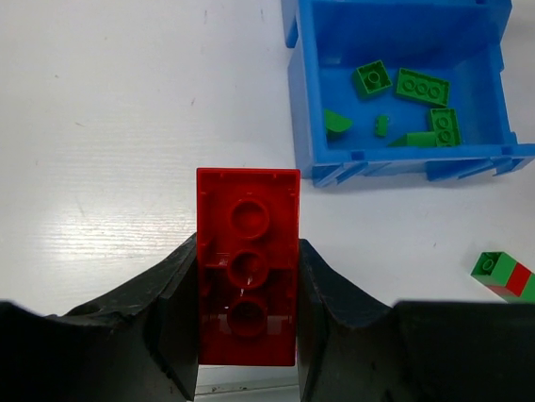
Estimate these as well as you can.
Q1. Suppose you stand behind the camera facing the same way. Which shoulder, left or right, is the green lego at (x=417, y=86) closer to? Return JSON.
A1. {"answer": "right"}

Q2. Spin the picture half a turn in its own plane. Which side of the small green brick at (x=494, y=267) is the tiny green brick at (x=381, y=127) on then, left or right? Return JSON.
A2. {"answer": "right"}

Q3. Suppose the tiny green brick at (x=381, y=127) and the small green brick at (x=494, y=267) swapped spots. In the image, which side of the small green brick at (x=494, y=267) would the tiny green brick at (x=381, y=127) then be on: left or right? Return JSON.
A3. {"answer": "right"}

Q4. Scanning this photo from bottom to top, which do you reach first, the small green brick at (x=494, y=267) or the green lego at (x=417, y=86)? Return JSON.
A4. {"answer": "the small green brick"}

